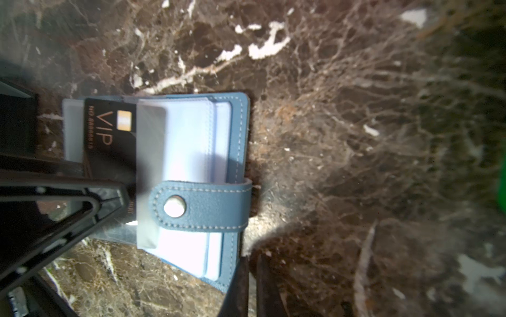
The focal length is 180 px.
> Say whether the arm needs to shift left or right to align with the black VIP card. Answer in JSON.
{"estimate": "left"}
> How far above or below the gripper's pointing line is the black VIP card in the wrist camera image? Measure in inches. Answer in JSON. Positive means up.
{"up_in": 2.0}
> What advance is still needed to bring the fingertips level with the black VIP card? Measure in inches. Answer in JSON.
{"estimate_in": 1.7}
